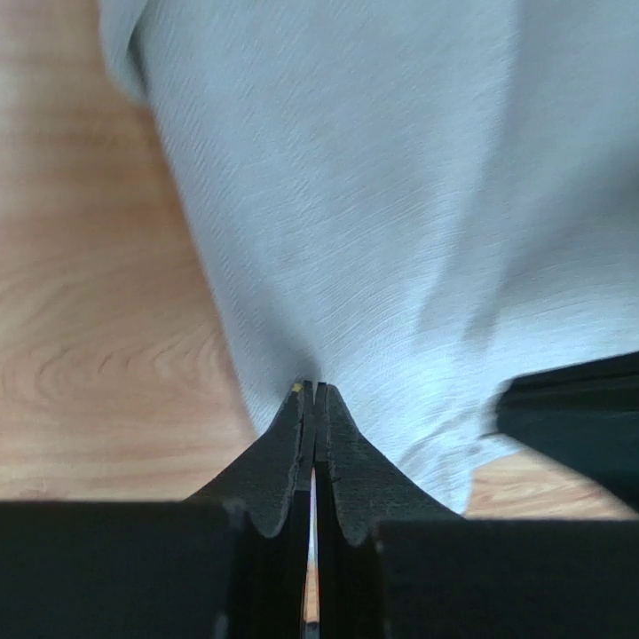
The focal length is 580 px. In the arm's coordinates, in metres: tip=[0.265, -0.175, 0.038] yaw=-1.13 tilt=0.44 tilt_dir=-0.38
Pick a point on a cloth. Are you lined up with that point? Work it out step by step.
Cloth: at (469, 167)
Spot straight below the gripper: (285, 339)
Offset right in the image ≈ 0.054 m
Offset up in the image ≈ 0.046 m
Image right, in the arm's axes = (cos(yaw), sin(yaw)) = (cos(-1.13), sin(-1.13)) = (0.427, -0.904)
Image up, in the arm's axes = (-sin(yaw), cos(yaw)) = (0.904, 0.427)
Move = offset right × image right + offset up × image up = 0.054 × (0.427, -0.904) + 0.046 × (0.904, 0.427) = (0.065, -0.029) m
New position = tip + move = (0.265, -0.175) + (0.065, -0.029) = (0.330, -0.204) m
Length of the move = √(0.065² + (-0.029)²) = 0.071 m
Lined up (within 0.02 m)? 0.071 ≥ 0.02, so no
